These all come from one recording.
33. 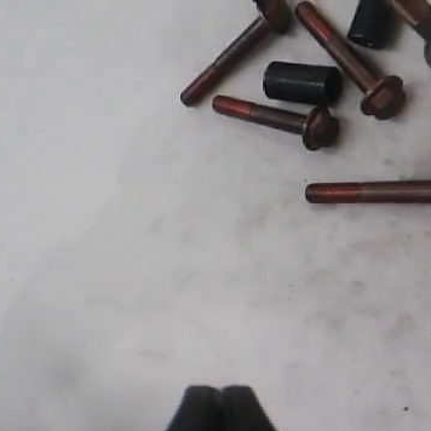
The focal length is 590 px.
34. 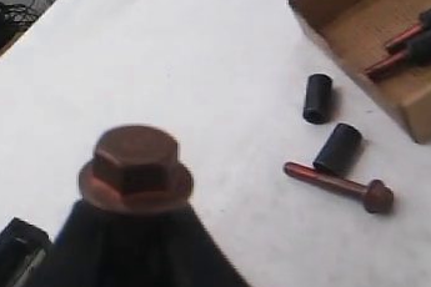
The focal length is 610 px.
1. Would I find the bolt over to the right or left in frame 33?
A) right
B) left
A
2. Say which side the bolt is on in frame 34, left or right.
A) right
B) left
B
